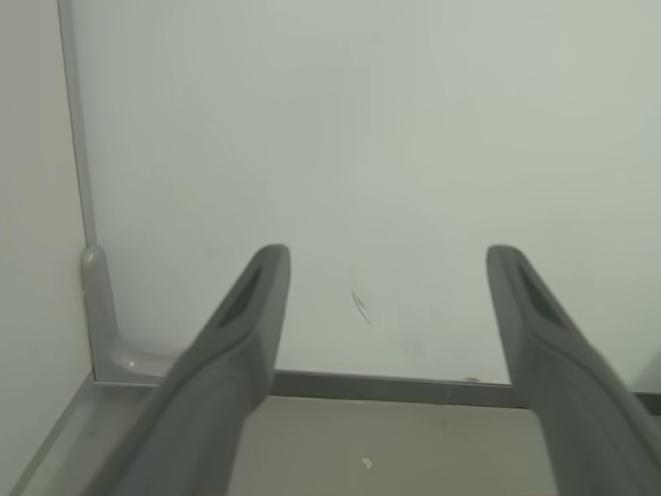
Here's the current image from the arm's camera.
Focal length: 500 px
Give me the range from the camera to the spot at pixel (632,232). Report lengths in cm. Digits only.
62.3
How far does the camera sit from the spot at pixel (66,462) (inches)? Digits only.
26.4
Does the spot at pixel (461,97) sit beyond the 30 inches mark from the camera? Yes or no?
No.
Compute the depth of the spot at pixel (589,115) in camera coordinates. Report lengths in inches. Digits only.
21.4
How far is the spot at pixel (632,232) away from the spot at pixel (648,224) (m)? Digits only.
0.022
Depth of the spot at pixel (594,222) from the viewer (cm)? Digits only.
61.9
